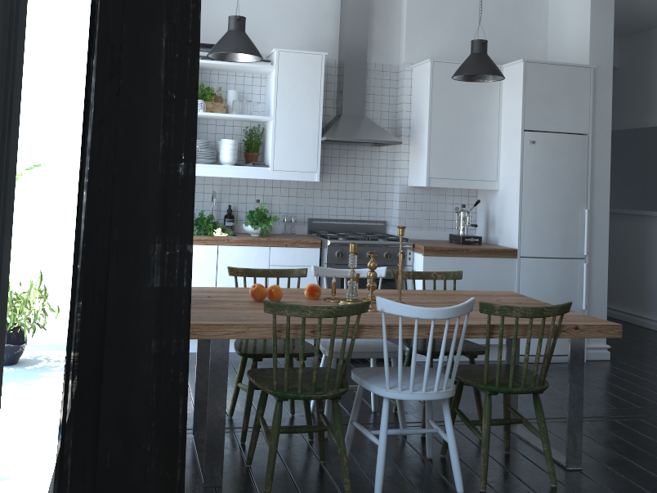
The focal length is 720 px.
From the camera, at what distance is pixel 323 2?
599 centimetres

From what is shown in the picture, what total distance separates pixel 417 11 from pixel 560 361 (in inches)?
122

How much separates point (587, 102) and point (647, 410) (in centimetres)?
240

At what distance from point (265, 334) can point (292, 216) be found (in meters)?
3.00

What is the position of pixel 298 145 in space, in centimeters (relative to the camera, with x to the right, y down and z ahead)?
(-24, -80, 567)

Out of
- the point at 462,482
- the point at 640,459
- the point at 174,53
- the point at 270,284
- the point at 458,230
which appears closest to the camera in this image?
the point at 174,53

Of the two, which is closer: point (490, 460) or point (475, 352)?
point (490, 460)

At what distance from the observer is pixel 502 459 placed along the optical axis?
12.3 ft

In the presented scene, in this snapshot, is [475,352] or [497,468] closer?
[497,468]

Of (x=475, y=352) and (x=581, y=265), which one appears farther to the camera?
(x=581, y=265)

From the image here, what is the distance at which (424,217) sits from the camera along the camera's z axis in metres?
6.26

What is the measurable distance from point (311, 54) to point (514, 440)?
320 cm

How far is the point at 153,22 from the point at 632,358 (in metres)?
6.50

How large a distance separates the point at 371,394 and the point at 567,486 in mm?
1224

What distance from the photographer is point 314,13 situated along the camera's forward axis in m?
5.98

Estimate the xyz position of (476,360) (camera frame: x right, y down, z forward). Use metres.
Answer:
(1.15, 0.87, 5.82)

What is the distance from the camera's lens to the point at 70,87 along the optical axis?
2193 millimetres

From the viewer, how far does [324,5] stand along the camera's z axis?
6.00 m

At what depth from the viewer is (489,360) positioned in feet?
19.1

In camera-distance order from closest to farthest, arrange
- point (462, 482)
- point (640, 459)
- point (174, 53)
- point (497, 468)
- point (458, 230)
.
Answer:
point (174, 53) < point (462, 482) < point (497, 468) < point (640, 459) < point (458, 230)

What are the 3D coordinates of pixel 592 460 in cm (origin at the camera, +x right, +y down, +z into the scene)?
(131, 105, 382)

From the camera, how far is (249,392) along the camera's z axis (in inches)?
148

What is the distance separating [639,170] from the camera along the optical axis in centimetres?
768
